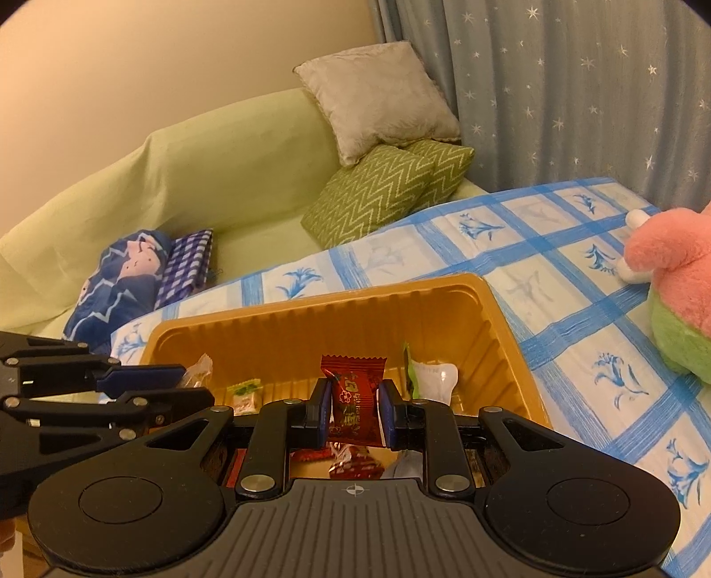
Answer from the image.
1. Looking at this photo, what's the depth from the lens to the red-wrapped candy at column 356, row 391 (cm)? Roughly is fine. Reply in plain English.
Roughly 14 cm.
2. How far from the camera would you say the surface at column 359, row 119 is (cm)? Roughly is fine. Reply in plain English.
Maybe 88 cm.
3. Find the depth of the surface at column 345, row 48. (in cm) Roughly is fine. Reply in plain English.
Depth: 107 cm.
